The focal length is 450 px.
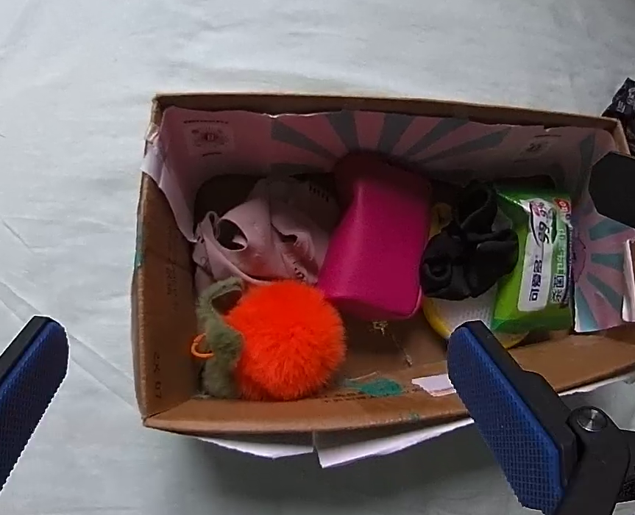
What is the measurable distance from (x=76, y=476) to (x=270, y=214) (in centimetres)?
23.2

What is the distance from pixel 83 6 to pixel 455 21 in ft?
1.152

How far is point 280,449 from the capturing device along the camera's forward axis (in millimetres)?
203

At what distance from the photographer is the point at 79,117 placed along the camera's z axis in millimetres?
310

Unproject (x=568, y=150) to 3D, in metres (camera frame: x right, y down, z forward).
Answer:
(0.190, -0.073, 0.296)

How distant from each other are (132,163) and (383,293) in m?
0.201

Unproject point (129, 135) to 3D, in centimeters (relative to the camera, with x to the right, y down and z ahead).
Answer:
(-14.2, -9.1, 31.4)

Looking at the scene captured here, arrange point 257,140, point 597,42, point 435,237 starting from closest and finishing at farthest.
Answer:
point 257,140 < point 435,237 < point 597,42

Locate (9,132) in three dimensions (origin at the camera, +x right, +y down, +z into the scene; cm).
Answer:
(-25.1, -9.6, 29.8)

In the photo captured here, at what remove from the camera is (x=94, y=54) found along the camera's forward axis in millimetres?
322

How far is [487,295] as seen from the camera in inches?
11.70

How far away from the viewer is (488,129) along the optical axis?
0.260 metres

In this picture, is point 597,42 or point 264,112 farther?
point 597,42

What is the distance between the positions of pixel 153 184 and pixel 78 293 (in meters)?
0.127

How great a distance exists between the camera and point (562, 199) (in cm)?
29.7

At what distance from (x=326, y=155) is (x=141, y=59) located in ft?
0.593

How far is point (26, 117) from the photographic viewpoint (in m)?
0.303

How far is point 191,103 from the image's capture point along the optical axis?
0.226 metres

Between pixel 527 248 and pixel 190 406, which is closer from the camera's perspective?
pixel 190 406

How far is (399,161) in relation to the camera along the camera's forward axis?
29.9 cm

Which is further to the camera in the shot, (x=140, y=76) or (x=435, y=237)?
(x=140, y=76)

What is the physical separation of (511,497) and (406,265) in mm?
211

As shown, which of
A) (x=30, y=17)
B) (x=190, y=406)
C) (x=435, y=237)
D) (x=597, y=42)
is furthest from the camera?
(x=597, y=42)
